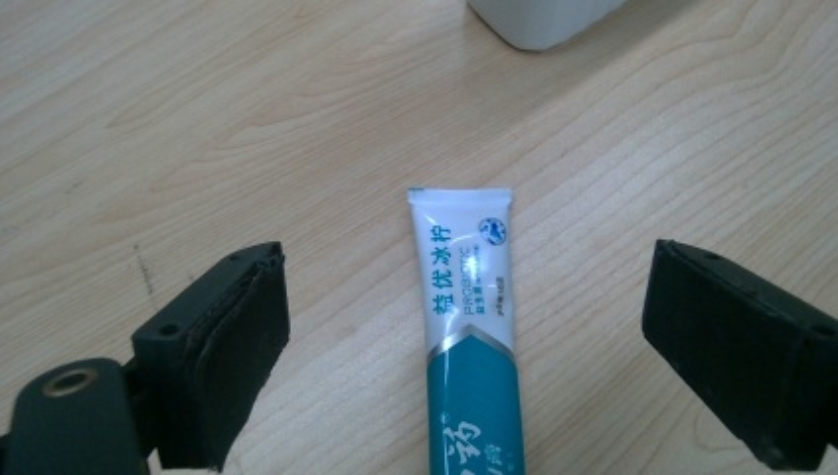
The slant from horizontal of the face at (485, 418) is 14 deg.
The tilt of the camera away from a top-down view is 20 deg.
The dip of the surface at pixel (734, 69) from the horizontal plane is 0 deg.
